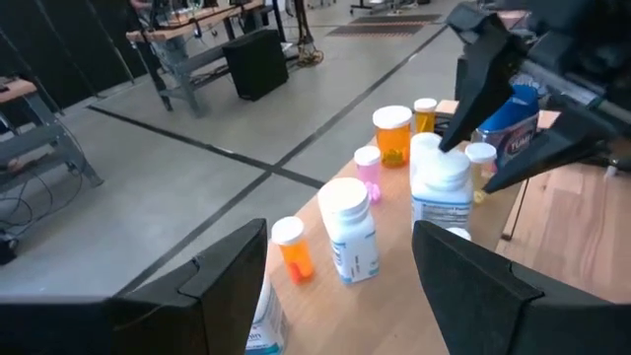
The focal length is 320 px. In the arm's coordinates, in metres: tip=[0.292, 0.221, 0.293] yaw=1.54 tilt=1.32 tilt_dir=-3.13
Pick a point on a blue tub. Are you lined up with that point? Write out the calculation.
Blue tub: at (513, 124)
Spot straight below the gripper: below the picture
Error right in the picture ≈ 0.168 m
Error up in the picture ≈ 0.206 m
Picture right, in the arm's axes = (cos(yaw), sin(yaw)) = (cos(1.54), sin(1.54)) = (0.031, 1.000)
Picture up, in the arm's axes = (-sin(yaw), cos(yaw)) = (-1.000, 0.031)
Move = error right * picture right + error up * picture up = 0.168 * (0.031, 1.000) + 0.206 * (-1.000, 0.031) = (-0.201, 0.174) m
New position = tip + move = (0.292, 0.221) + (-0.201, 0.174) = (0.091, 0.395) m
Distance to move = sqrt((-0.201)^2 + 0.174^2) = 0.266 m
Lined up (within 0.02 m)? 0.266 >= 0.02, so no
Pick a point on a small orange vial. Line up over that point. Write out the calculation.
Small orange vial: at (292, 246)
Spot straight below the gripper: below the picture
Error right in the picture ≈ -0.052 m
Error up in the picture ≈ 0.103 m
Picture right, in the arm's axes = (cos(yaw), sin(yaw)) = (cos(1.54), sin(1.54)) = (0.031, 1.000)
Picture up, in the arm's axes = (-sin(yaw), cos(yaw)) = (-1.000, 0.031)
Move = error right * picture right + error up * picture up = -0.052 * (0.031, 1.000) + 0.103 * (-1.000, 0.031) = (-0.105, -0.049) m
New position = tip + move = (0.292, 0.221) + (-0.105, -0.049) = (0.187, 0.172) m
Distance to move = sqrt((-0.105)^2 + (-0.049)^2) = 0.116 m
Lined up to begin with (within 0.02 m)? 0.116 >= 0.02, so no
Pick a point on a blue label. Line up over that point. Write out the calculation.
Blue label: at (351, 232)
Spot straight below the gripper: below the picture
Error right in the picture ≈ -0.002 m
Error up in the picture ≈ 0.098 m
Picture right, in the arm's axes = (cos(yaw), sin(yaw)) = (cos(1.54), sin(1.54)) = (0.031, 1.000)
Picture up, in the arm's axes = (-sin(yaw), cos(yaw)) = (-1.000, 0.031)
Move = error right * picture right + error up * picture up = -0.002 * (0.031, 1.000) + 0.098 * (-1.000, 0.031) = (-0.098, 0.001) m
New position = tip + move = (0.292, 0.221) + (-0.098, 0.001) = (0.194, 0.222) m
Distance to move = sqrt((-0.098)^2 + 0.001^2) = 0.098 m
Lined up to begin with (within 0.02 m)? 0.098 >= 0.02, so no
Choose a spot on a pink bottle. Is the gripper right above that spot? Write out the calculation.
Pink bottle: at (368, 173)
Spot straight below the gripper: below the picture
Error right in the picture ≈ 0.022 m
Error up in the picture ≈ 0.200 m
Picture right, in the arm's axes = (cos(yaw), sin(yaw)) = (cos(1.54), sin(1.54)) = (0.031, 1.000)
Picture up, in the arm's axes = (-sin(yaw), cos(yaw)) = (-1.000, 0.031)
Move = error right * picture right + error up * picture up = 0.022 * (0.031, 1.000) + 0.200 * (-1.000, 0.031) = (-0.199, 0.028) m
New position = tip + move = (0.292, 0.221) + (-0.199, 0.028) = (0.093, 0.249) m
Distance to move = sqrt((-0.199)^2 + 0.028^2) = 0.201 m
Lined up (within 0.02 m)? 0.201 >= 0.02, so no
